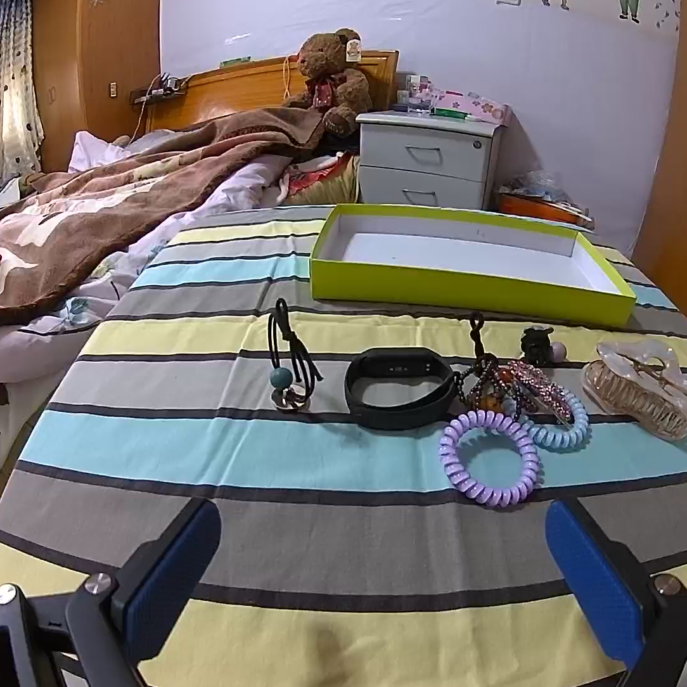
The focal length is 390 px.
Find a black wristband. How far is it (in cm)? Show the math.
Position in the image: (379, 364)
Opposite edges: (345, 388), (456, 388)
Size in the image = 456 - 345 = 111 px
Actual size ≈ 6.5 cm
Depth = focal length * actual size / size in the image = 390 * 6.5 / 111 = 22.8 cm
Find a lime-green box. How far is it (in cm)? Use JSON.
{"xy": [414, 255], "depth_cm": 36.5}
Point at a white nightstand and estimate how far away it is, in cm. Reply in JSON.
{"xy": [414, 158], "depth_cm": 99.5}
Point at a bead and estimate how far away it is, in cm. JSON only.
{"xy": [280, 378], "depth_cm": 21.8}
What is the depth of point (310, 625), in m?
0.132
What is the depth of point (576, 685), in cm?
10.9
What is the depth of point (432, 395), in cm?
21.0
